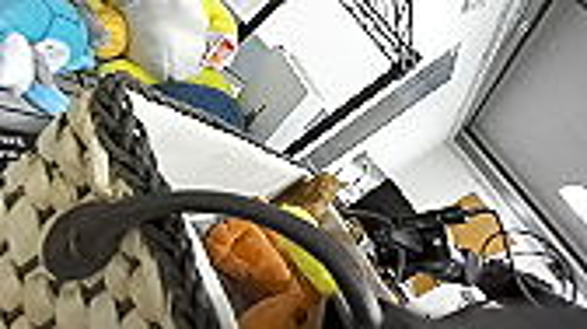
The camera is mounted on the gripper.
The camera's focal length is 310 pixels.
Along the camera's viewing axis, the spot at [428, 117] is 2.54 m out.
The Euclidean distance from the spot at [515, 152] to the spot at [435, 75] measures 2.27 m.
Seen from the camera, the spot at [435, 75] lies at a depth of 1.79 m.
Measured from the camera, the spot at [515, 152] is 3.36 m away.
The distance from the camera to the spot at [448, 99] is 2.40 m.
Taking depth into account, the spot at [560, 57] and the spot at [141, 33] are 2.57 m apart.
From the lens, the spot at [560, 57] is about 2.02 m away.
